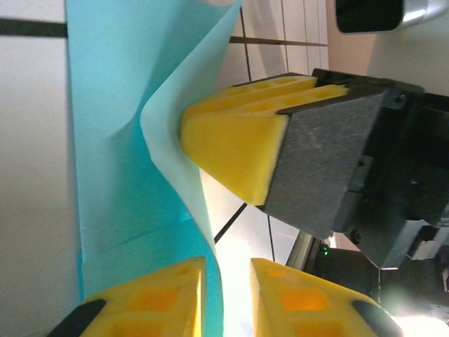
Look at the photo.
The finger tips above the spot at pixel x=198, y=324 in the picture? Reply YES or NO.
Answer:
YES.
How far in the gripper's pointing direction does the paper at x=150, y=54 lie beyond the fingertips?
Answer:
0.044 metres forward.
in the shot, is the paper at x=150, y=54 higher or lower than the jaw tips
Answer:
Higher.
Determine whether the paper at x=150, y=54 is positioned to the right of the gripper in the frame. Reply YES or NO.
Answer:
NO
